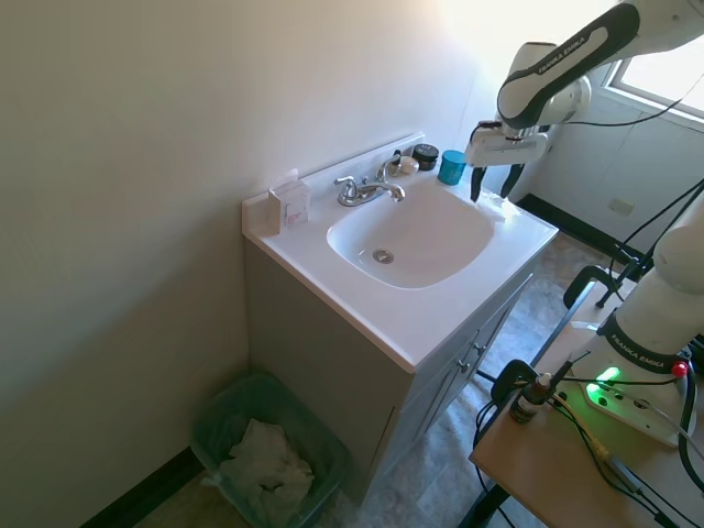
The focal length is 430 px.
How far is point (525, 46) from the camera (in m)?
0.82
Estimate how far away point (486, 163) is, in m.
0.95
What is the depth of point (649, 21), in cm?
59.3
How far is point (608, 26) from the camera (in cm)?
61.7
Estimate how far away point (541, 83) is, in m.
0.71
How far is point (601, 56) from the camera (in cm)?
63.6
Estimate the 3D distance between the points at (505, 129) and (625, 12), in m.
0.32
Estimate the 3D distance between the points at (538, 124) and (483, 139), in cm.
13.4
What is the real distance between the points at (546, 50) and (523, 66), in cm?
4.6
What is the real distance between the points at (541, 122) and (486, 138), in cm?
13.9
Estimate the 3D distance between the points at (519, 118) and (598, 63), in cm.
14.3
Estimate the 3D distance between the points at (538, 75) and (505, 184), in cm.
35.2
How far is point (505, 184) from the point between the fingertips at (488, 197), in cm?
5.0
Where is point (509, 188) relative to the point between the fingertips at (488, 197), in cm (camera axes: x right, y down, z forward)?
4.7, -2.0, -1.0
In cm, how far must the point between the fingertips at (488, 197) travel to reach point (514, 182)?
6.7
